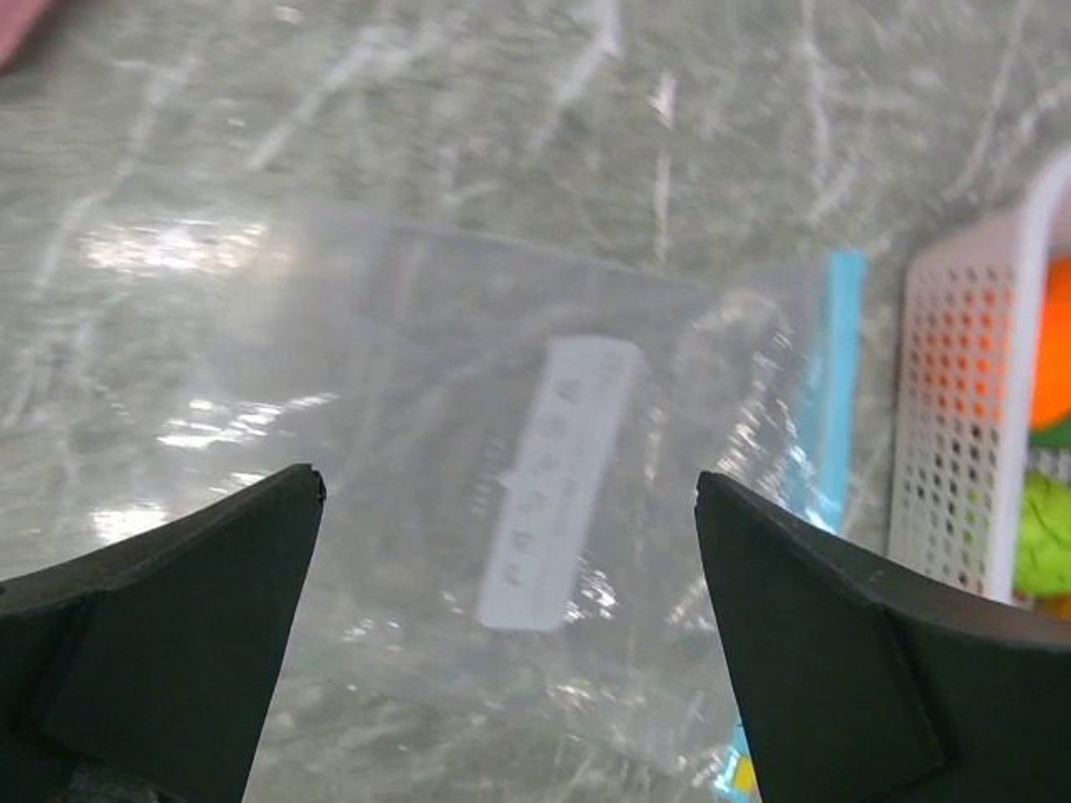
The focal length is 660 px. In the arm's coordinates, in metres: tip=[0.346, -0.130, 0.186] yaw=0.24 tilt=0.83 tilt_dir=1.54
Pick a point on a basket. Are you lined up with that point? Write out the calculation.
Basket: pixel (976, 288)
Going straight down, the gripper lands at: (421, 408)
Error right in the picture ≈ 0.253 m
Error up in the picture ≈ 0.061 m
Picture right, in the arm's axes = (cos(yaw), sin(yaw)) = (cos(0.24), sin(0.24)) = (0.971, 0.238)
Picture up, in the arm's axes = (-sin(yaw), cos(yaw)) = (-0.238, 0.971)
Move = error right × picture right + error up × picture up = 0.253 × (0.971, 0.238) + 0.061 × (-0.238, 0.971) = (0.231, 0.119) m
New position = tip + move = (0.346, -0.130) + (0.231, 0.119) = (0.577, -0.011) m
Distance to move = √(0.231² + 0.119²) = 0.260 m
Lined up (within 0.02 m)? 0.260 ≥ 0.02, so no
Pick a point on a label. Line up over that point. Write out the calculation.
Label: pixel (553, 485)
Going straight down, the gripper lands at: (421, 408)
Error right in the picture ≈ 0.058 m
Error up in the picture ≈ -0.035 m
Picture right, in the arm's axes = (cos(yaw), sin(yaw)) = (cos(0.24), sin(0.24)) = (0.971, 0.238)
Picture up, in the arm's axes = (-sin(yaw), cos(yaw)) = (-0.238, 0.971)
Move = error right × picture right + error up × picture up = 0.058 × (0.971, 0.238) + (-0.035) × (-0.238, 0.971) = (0.065, -0.020) m
New position = tip + move = (0.346, -0.130) + (0.065, -0.020) = (0.411, -0.150) m
Distance to move = √(0.065² + (-0.020)²) = 0.068 m
Lined up to begin with (within 0.02 m)? 0.068 ≥ 0.02, so no
